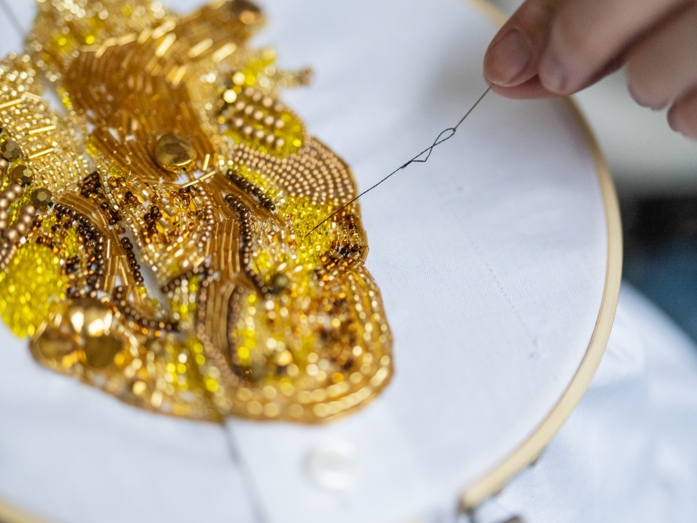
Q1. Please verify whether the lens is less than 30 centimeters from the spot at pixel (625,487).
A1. yes

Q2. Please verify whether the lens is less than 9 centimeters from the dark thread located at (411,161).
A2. no

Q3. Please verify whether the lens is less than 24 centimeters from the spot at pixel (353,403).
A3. yes

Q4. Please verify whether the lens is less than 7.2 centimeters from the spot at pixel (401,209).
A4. no

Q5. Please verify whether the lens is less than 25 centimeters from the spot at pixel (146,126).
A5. yes

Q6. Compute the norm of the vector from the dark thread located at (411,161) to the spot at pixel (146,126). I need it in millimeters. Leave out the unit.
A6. 58

